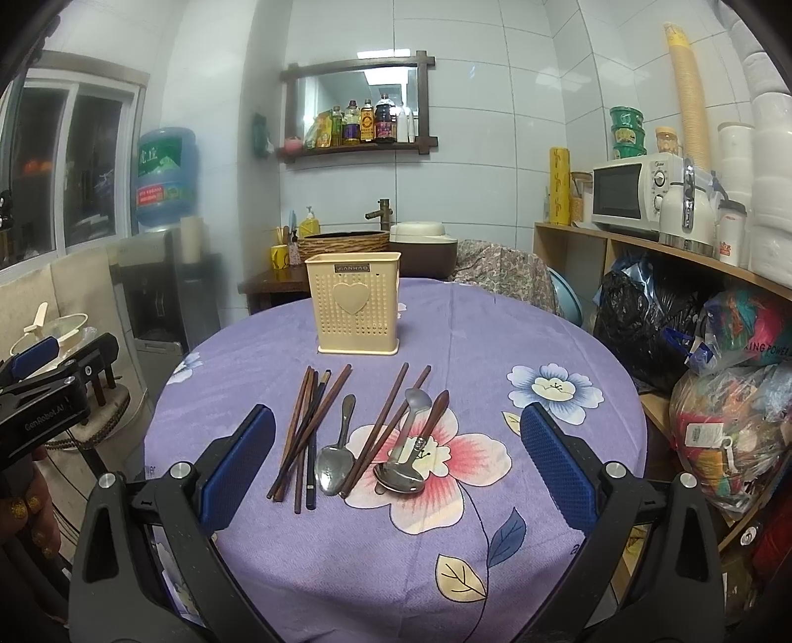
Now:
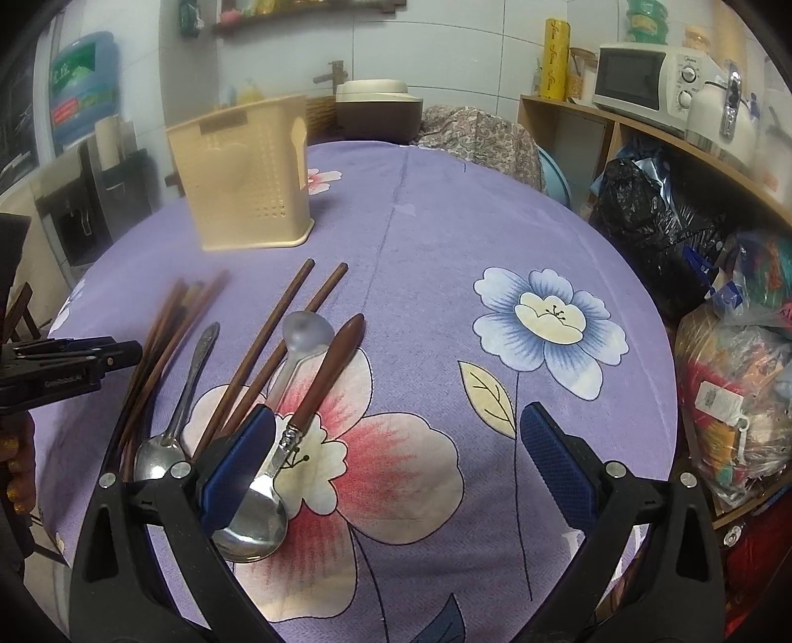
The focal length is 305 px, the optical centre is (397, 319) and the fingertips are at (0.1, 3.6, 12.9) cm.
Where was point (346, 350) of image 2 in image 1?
[441, 408]
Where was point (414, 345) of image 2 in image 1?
[477, 406]
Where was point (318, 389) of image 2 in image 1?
[429, 425]
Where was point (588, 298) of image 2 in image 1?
[578, 376]
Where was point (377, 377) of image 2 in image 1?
[460, 419]
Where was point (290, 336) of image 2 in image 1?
[409, 401]
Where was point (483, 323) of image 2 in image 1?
[514, 394]
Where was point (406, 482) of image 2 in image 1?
[482, 460]
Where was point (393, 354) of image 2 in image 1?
[467, 409]
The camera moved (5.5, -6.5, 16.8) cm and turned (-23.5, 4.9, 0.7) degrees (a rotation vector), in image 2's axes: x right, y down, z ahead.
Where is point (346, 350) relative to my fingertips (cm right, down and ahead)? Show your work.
Same point in image 1: (441, 408)
Lens distortion: small
With the camera's turn undone = (441, 408) rotated by (23.5, -4.9, -0.7) degrees = (414, 280)
Parallax in y = 280 - 350 = -70 px
Pixels from centre = 280 - 319 = -39 px
Depth = (focal length * move down - pixels from centre * move ahead) / parallax = (305 * (-6.5) - (-39) * 16.8) / (-70) = (-1982.5 - (-655.2)) / (-70) = -1327.3 / (-70) = 19.0 cm
Right of the camera = (x - centre x) * depth / focal length = (346 - 397) * 19.0 / 305 = -3.2 cm
Down from the camera = (y - centre y) * depth / focal length = (350 - 319) * 19.0 / 305 = 1.9 cm
Offset = (right, down, depth) - fingertips = (-3.2, 1.9, 19.0) - (0.1, 3.6, 12.9) = (-3.3, -1.7, 6.1) cm
Between the fingers? no
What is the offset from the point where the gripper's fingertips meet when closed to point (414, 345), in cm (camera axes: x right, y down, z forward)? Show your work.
Same point in image 1: (477, 406)
Lens distortion: too large to triangulate
Depth: about 20.6 cm
Right of the camera = (x - centre x) * depth / focal length = (414 - 397) * 20.6 / 305 = 1.1 cm
Down from the camera = (y - centre y) * depth / focal length = (345 - 319) * 20.6 / 305 = 1.8 cm
Offset = (right, down, depth) - fingertips = (1.1, 1.8, 20.6) - (0.1, 3.6, 12.9) = (1.0, -1.8, 7.7) cm
Between the fingers? no
